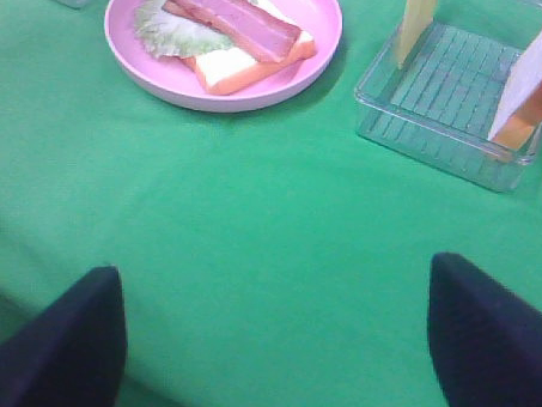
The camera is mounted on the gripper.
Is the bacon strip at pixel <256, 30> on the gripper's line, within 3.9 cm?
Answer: yes
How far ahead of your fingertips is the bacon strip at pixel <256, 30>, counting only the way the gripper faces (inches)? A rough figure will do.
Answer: Ignoring sideways offset, the bacon strip at pixel <256, 30> is ahead of the fingertips along the tool axis by 16 in.
